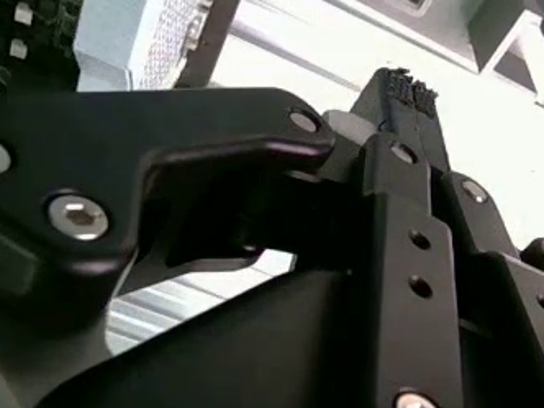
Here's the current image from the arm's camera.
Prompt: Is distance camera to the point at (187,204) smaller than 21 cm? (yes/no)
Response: yes

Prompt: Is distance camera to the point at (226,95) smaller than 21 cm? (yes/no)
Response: yes

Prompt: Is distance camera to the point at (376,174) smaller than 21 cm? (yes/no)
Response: yes

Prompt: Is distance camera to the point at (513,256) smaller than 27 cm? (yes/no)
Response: yes

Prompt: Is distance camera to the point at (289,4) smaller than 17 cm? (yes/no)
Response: no

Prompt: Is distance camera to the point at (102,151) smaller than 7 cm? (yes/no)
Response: no

